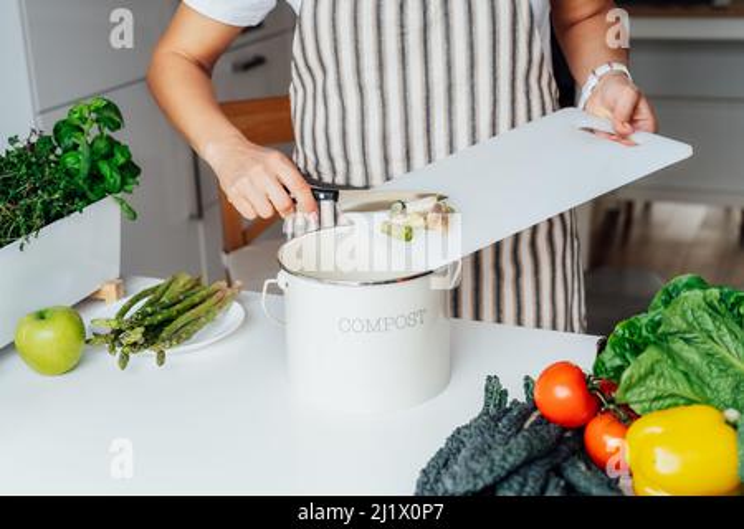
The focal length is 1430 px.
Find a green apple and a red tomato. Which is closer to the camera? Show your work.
Green apple: at (52, 339), depth ≈ 156.2 cm
Red tomato: at (564, 395), depth ≈ 134.6 cm
Comparison: 134.6 < 156.2
Closer: red tomato
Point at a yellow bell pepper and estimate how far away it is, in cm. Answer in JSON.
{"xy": [683, 453], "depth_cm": 123.0}
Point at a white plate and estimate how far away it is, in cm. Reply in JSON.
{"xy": [200, 336], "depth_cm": 166.6}
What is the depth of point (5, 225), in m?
1.600
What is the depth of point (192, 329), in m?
1.653
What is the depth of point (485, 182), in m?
1.530
